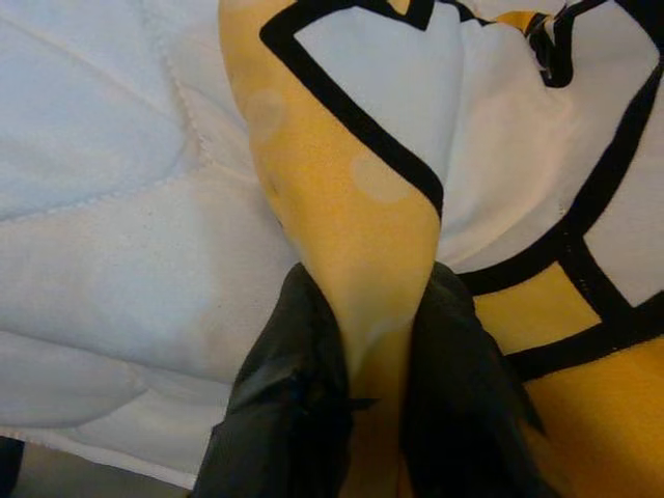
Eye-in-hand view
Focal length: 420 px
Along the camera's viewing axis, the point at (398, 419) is 6.7 cm out.
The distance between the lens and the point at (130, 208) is 10.8 cm.
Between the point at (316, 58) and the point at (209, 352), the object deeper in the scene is the point at (209, 352).
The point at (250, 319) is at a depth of 10.2 cm.
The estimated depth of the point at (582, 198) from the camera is 9.6 cm.
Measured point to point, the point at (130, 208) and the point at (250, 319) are 4.3 cm apart.
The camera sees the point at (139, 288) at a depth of 10.2 cm.
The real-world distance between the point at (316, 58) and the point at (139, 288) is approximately 6.8 cm.
